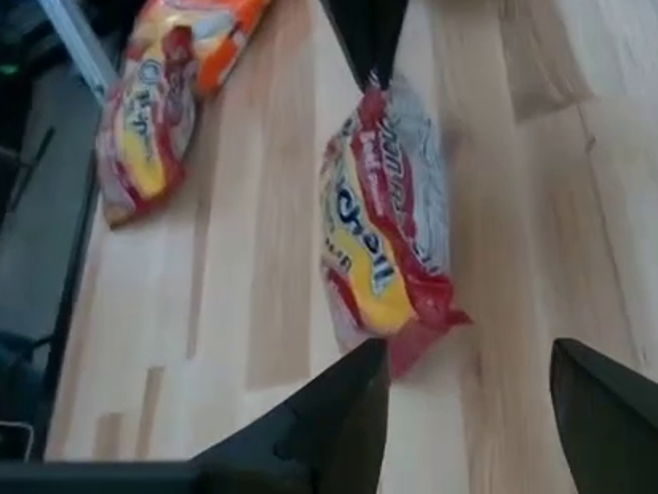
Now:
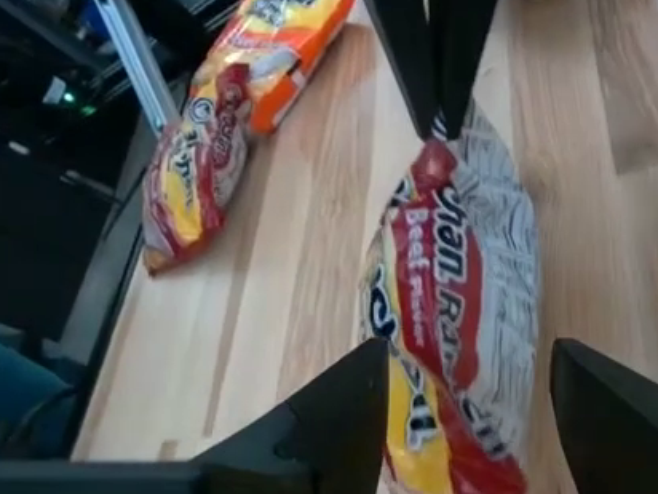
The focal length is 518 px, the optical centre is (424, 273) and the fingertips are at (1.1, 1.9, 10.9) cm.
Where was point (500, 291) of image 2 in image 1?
[424, 188]
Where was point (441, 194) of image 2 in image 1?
[381, 122]
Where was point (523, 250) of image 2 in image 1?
[434, 167]
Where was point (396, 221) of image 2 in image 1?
[352, 141]
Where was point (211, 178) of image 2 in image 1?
[168, 134]
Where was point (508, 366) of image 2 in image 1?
[434, 236]
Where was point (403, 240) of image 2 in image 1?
[360, 151]
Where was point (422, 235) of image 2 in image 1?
[373, 148]
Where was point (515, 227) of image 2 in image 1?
[427, 152]
